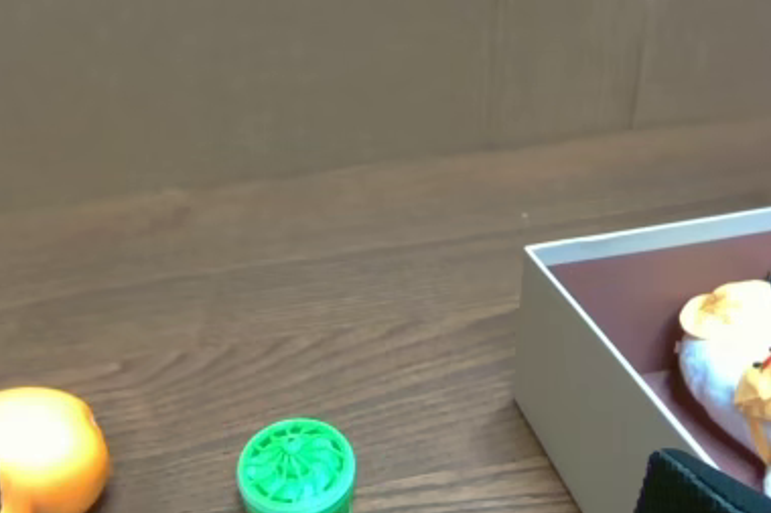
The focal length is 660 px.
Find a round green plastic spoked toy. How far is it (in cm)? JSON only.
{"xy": [295, 459], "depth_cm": 28.7}
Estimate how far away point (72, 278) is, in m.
0.488
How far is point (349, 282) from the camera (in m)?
0.449
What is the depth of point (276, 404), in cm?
35.2
